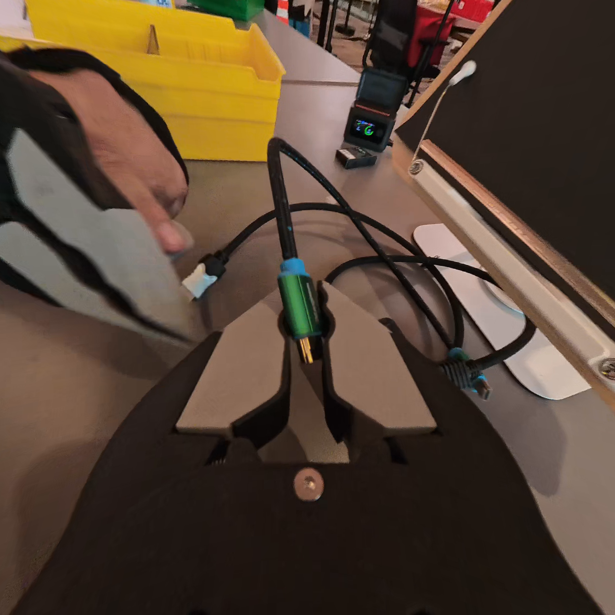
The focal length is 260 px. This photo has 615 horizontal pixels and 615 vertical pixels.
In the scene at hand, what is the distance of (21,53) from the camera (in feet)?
0.400

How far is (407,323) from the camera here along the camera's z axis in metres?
0.245

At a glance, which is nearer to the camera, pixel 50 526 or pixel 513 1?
pixel 50 526

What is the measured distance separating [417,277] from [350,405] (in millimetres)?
248

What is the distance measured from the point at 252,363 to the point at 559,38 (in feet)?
0.968

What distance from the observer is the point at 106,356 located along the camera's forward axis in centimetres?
18.3

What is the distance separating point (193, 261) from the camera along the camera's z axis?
24.4 cm

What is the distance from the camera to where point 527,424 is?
0.676ft

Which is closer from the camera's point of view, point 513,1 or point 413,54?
point 513,1

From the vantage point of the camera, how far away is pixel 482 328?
25.1 centimetres

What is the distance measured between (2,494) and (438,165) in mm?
364

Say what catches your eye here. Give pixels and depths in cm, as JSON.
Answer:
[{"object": "green HDMI plug", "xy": [299, 309], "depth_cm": 9.9}, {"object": "yellow bin", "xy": [199, 93], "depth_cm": 27.6}, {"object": "black board", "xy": [532, 116], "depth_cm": 18.3}, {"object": "white-tipped plug", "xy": [199, 281], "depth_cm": 21.4}]

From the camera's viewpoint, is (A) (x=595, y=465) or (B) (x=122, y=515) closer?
(B) (x=122, y=515)

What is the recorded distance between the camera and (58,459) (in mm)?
147

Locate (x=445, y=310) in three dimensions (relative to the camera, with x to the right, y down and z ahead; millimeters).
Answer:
(140, 3, 262)

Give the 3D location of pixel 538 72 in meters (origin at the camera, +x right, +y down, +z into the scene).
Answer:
(0.164, -0.167, 0.184)

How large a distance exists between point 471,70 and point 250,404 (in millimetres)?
305

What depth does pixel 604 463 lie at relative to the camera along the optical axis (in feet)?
0.651
